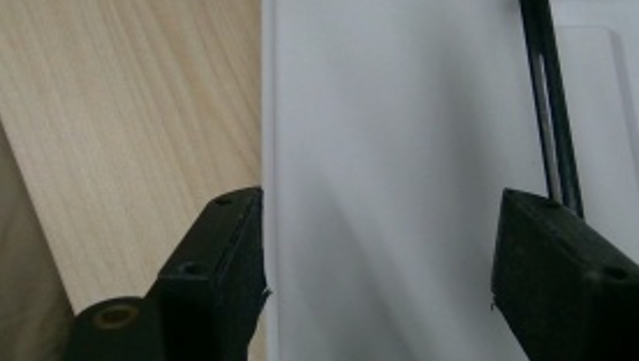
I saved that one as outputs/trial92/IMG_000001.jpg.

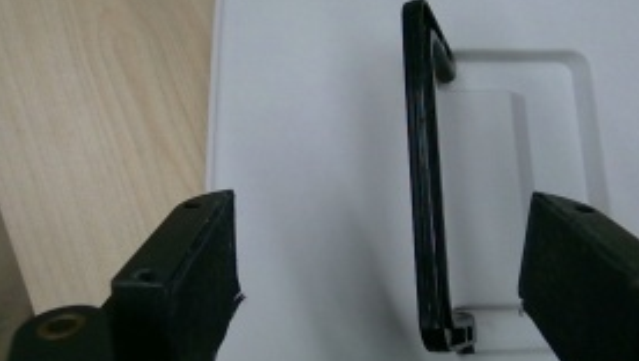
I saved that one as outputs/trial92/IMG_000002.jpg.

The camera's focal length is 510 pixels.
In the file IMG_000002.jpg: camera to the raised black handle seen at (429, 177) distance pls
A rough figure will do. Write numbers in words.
Fourteen centimetres
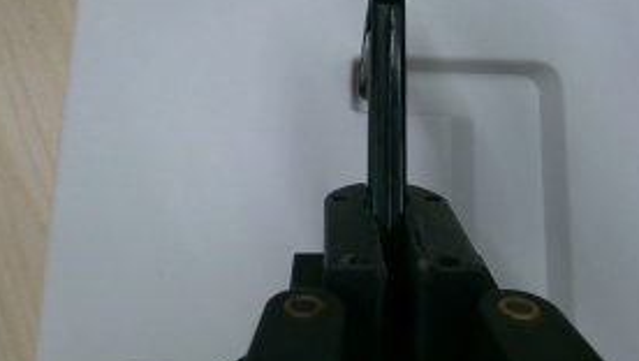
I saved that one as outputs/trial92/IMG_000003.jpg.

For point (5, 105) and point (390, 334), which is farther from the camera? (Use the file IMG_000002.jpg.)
Point (5, 105)
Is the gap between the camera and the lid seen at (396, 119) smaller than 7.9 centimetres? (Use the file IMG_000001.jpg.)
No
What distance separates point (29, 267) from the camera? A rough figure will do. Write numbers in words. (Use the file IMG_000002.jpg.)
Twenty centimetres
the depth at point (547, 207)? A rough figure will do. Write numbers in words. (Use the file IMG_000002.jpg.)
Nine centimetres
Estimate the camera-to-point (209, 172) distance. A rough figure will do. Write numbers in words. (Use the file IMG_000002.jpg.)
Nineteen centimetres
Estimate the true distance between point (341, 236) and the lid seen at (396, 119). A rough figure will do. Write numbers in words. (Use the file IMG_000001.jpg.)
Four centimetres
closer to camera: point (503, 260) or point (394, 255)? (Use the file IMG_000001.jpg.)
Point (503, 260)
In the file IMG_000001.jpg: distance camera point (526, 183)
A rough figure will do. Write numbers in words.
Seventeen centimetres
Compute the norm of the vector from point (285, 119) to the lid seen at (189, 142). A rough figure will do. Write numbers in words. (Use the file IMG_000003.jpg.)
Three centimetres
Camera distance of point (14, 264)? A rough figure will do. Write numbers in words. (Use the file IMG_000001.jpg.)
Twenty-six centimetres
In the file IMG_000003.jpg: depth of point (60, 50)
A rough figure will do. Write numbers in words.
Eighteen centimetres
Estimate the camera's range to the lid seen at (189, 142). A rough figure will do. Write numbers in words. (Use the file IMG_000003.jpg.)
Seventeen centimetres
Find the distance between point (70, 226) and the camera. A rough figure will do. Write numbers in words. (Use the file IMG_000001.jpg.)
Eighteen centimetres
